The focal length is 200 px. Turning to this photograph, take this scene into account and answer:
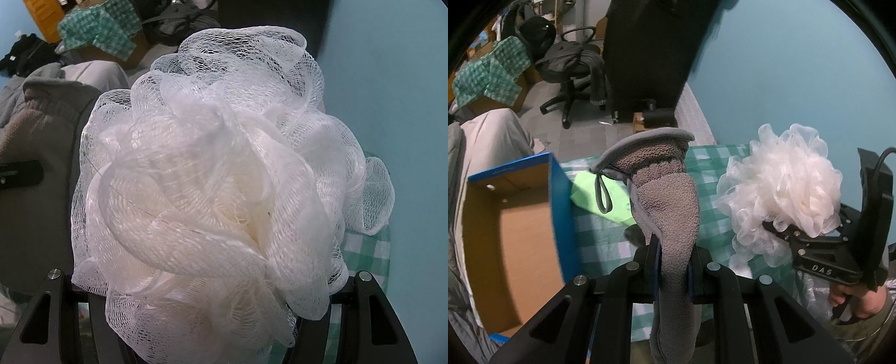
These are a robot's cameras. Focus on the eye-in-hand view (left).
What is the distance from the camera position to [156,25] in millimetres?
841

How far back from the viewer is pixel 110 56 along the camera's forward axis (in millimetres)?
1225

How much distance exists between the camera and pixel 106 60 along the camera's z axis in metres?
1.27

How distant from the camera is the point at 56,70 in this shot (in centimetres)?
74.5

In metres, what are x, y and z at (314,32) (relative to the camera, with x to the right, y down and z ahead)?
(0.394, -0.616, 0.597)

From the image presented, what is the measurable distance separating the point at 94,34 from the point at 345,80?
1.69 metres

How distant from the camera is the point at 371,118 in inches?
14.80

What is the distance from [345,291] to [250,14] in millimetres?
947

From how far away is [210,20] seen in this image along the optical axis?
2.920 ft

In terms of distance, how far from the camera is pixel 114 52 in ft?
3.69

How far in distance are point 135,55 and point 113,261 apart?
196.1 cm

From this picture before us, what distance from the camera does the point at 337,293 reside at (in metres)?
0.07

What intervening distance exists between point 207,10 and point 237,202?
141.3 cm

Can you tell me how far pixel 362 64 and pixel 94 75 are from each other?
1.24 metres

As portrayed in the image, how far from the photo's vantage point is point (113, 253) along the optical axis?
6.0 centimetres

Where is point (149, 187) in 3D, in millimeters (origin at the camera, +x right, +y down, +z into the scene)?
(-24, 2, 62)

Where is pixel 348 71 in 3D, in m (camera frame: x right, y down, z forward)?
(0.387, -0.328, 0.452)
